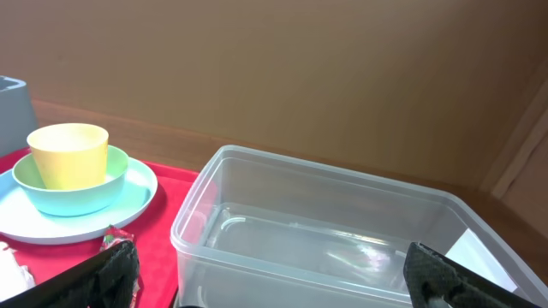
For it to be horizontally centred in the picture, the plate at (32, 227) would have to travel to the right.
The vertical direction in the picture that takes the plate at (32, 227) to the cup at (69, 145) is up.
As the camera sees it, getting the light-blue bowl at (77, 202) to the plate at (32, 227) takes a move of 1.7 in to the left, 1.0 in down and 0.3 in back.
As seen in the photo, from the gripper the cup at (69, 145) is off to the left.
